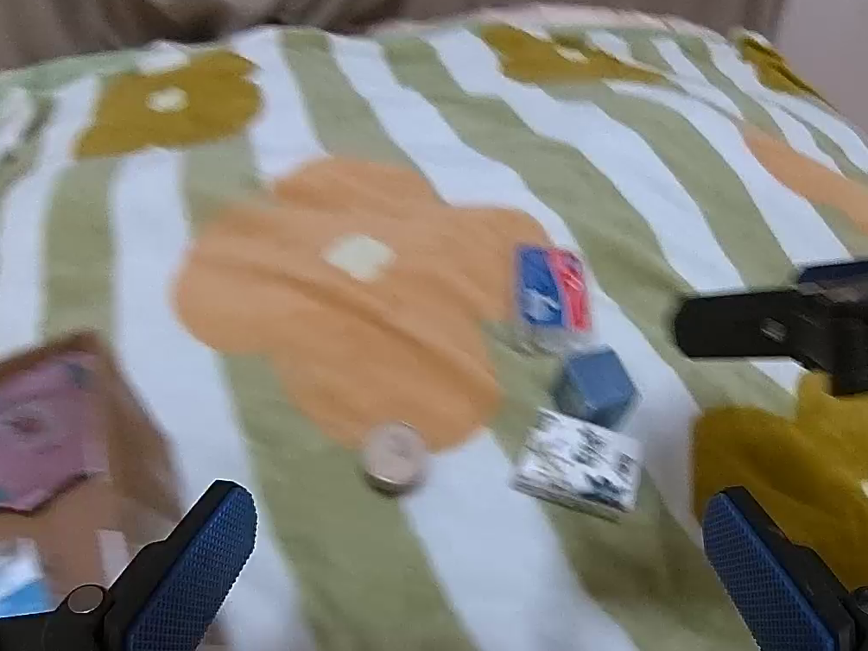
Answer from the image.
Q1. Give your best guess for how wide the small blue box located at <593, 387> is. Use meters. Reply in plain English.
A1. The small blue box located at <593, 387> measures 0.05 m across.

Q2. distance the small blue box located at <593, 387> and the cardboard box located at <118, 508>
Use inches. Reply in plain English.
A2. Measured point to point, the small blue box located at <593, 387> and the cardboard box located at <118, 508> are 9 in apart.

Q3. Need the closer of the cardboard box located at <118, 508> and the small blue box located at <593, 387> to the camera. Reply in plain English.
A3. Between the cardboard box located at <118, 508> and the small blue box located at <593, 387>, the one that comes first in depth is the cardboard box.

